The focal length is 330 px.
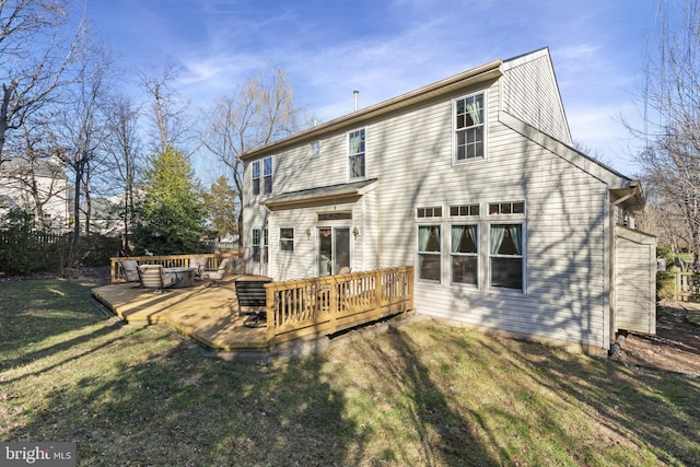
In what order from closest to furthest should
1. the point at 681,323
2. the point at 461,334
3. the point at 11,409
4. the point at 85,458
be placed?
the point at 85,458 → the point at 11,409 → the point at 461,334 → the point at 681,323

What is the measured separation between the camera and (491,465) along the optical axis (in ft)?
10.6

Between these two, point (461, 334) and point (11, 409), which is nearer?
point (11, 409)

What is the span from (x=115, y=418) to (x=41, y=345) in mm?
3341

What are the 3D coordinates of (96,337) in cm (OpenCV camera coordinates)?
(-469, 192, 612)

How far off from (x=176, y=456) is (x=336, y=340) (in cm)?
352

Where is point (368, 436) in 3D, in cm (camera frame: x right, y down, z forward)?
(20, 222, 360)

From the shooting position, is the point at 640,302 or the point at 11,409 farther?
the point at 640,302

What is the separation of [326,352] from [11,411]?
3.96 metres

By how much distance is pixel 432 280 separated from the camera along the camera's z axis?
8.17m

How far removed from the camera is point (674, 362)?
6043 mm

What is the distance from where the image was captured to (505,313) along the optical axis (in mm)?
7012

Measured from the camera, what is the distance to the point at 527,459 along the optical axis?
3336mm

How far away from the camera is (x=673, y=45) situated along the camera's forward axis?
586cm

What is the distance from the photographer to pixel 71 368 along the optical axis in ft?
15.4

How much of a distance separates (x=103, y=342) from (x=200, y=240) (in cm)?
1210

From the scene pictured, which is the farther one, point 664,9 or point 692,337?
point 692,337

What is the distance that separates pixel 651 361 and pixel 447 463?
213 inches

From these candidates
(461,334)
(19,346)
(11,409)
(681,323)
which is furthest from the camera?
(681,323)

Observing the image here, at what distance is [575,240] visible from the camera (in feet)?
20.5

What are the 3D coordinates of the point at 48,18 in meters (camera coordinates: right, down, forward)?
(-8.53, -6.10, 9.35)

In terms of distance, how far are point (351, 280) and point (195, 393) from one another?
3.40 m

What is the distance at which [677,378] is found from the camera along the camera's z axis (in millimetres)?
5328
